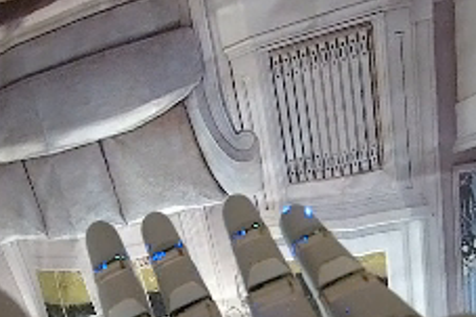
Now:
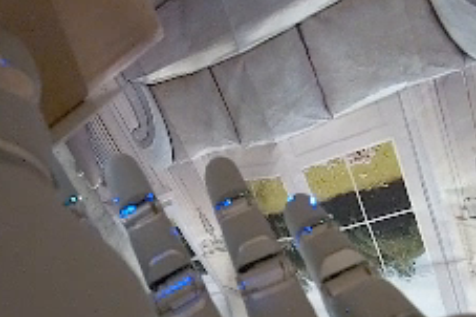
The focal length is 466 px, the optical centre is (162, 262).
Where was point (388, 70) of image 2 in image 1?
[171, 193]
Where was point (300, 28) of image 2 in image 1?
[102, 144]
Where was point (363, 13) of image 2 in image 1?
[151, 144]
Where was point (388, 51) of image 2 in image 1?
[170, 178]
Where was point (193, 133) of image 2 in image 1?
[4, 218]
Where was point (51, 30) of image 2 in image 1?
out of view
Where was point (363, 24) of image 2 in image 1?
[151, 152]
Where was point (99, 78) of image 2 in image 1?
out of view
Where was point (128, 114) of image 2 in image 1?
out of view
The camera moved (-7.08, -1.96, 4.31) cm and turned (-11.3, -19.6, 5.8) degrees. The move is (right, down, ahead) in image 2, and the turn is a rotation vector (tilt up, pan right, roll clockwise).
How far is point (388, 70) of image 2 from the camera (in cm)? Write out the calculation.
Same point in image 1: (171, 193)
Lens distortion: small, but non-square pixels can throw off triangulation
Estimated depth: about 68.7 cm
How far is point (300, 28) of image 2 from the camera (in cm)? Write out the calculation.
Same point in image 1: (102, 144)
Lens distortion: small, but non-square pixels can throw off triangulation
Estimated depth: about 70.1 cm
